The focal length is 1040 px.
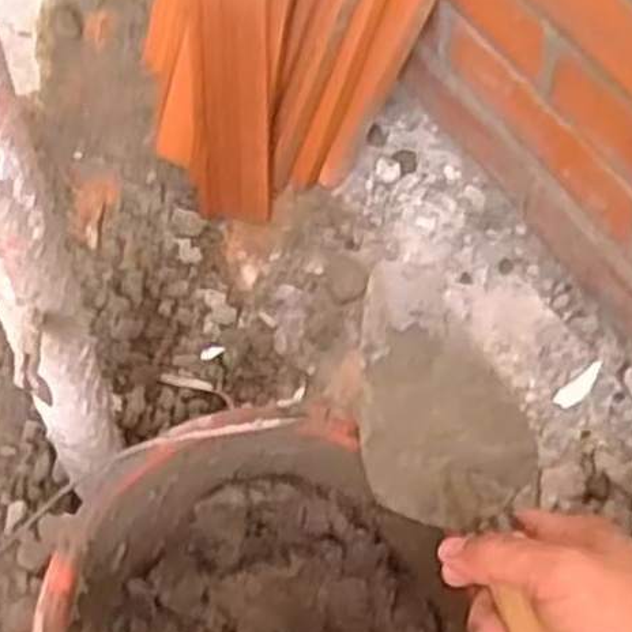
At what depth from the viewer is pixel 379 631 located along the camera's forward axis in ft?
1.967

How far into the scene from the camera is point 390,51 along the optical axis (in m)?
0.829

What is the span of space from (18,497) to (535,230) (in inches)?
18.28

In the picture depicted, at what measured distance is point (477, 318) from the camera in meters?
0.821

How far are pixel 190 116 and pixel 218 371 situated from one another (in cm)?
21.0

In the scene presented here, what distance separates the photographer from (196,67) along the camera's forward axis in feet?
2.657

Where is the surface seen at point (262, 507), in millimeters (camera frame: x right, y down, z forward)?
(-32, 115, 626)

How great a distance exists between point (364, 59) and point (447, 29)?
7.8 cm

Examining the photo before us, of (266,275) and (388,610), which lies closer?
(388,610)

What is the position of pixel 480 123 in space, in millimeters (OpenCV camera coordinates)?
(138, -162, 874)

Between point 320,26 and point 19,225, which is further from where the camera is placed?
point 320,26

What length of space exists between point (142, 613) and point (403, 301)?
238mm

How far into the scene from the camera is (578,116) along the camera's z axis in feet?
2.399

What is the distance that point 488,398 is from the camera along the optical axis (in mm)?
545

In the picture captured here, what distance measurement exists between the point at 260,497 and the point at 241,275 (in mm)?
270

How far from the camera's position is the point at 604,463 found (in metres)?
0.745

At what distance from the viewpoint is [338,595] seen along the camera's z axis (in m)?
0.607

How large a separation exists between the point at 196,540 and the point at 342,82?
393 mm

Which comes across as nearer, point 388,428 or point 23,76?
point 388,428

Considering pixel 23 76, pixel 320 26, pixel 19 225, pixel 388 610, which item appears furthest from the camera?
pixel 23 76

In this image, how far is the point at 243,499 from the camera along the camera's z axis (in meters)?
0.624

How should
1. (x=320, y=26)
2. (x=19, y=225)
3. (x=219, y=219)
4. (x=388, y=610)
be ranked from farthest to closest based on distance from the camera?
1. (x=219, y=219)
2. (x=320, y=26)
3. (x=388, y=610)
4. (x=19, y=225)

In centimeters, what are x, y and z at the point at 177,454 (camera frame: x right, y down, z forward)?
(-7.9, 7.9, 59.2)
